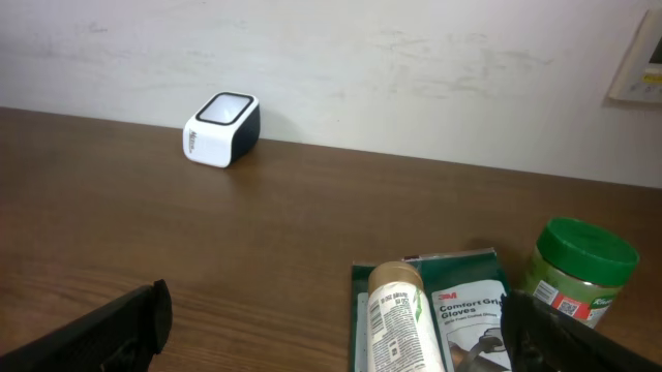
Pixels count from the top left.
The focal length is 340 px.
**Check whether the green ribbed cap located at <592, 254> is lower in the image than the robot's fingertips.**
no

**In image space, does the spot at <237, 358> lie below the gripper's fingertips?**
yes

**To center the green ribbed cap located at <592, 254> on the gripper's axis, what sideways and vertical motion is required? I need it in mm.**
202 millimeters right; 84 millimeters down

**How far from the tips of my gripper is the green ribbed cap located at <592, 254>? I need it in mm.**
259 millimeters

